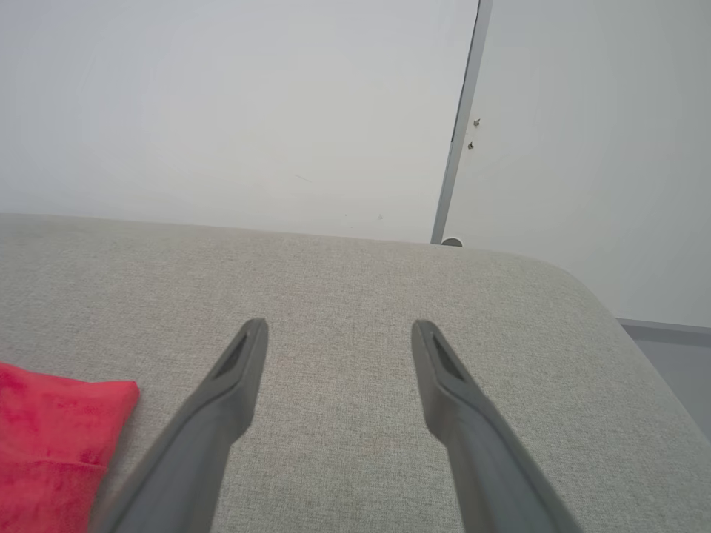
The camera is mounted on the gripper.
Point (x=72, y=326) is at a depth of 291 mm.
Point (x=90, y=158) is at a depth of 636 mm.
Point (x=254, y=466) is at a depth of 216 mm.
